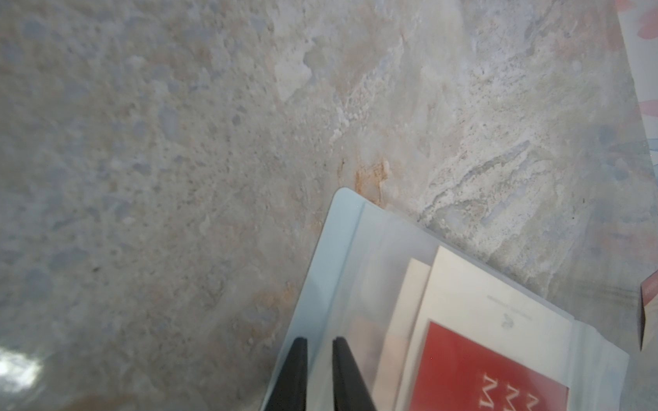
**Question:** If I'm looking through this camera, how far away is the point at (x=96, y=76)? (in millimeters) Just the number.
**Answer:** 66

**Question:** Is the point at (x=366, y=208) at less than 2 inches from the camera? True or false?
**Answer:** false

